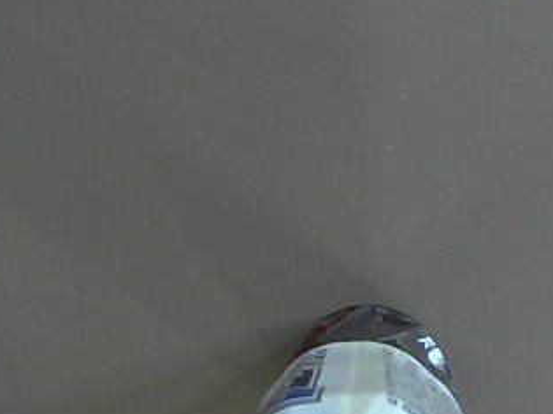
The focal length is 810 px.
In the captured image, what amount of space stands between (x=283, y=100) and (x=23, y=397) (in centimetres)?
17.6

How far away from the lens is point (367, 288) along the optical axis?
347 millimetres

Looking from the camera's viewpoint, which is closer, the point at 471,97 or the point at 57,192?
the point at 471,97

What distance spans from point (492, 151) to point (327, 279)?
0.088m

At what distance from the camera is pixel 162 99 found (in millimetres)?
361

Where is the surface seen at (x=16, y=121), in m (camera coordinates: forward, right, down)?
(0.370, -0.120, -0.039)

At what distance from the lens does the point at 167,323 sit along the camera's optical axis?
14.15 inches

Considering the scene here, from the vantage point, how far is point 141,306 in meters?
0.361

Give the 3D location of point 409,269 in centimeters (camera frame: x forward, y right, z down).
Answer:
(34.5, 5.6, 2.6)

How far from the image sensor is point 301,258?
1.152 ft

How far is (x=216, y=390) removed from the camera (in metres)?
0.356

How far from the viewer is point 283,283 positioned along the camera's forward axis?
13.87 inches

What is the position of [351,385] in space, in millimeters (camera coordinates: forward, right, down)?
(211, 19, 45)

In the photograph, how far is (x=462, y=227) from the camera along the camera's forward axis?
342 mm

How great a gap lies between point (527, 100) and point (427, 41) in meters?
0.048

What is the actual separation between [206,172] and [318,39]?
7.7 cm

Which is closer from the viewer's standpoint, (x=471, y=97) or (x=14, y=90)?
(x=471, y=97)

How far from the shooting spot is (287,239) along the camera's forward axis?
0.352 meters

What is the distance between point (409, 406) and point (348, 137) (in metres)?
0.163

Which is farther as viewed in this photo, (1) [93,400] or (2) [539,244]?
(1) [93,400]

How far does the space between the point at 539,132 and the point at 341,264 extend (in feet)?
0.325
